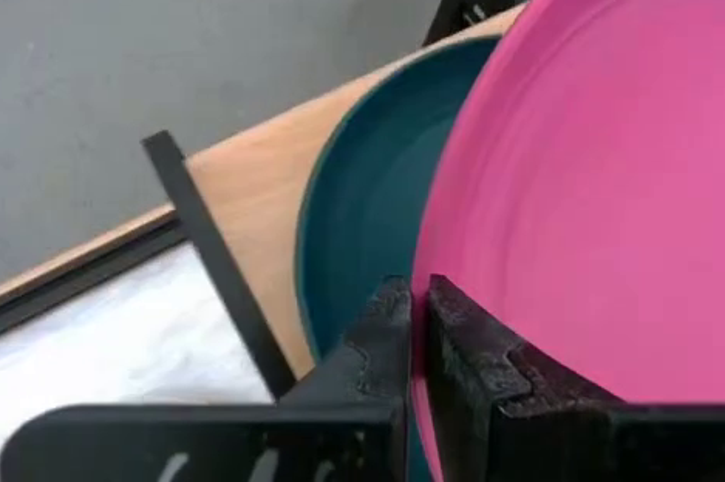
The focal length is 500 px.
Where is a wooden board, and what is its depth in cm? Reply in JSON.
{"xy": [251, 172], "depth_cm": 21.8}
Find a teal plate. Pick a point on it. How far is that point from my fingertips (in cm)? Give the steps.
Where the fingertips would meet: at (416, 296), depth ≈ 11.0 cm
Teal plate: at (374, 167), depth ≈ 19.2 cm
Forward = object depth - fingertip depth = 19.2 - 11.0 = 8.2 cm
Right of the fingertips ≈ -0.8 cm
Down from the fingertips ≈ -3.5 cm
Straight-line distance = √(forward² + right² + down²) = √(8.2² + (-0.8)² + (-3.5)²) = 9.0 cm
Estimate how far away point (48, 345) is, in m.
0.337
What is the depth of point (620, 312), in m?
0.133
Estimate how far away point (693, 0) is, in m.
0.122
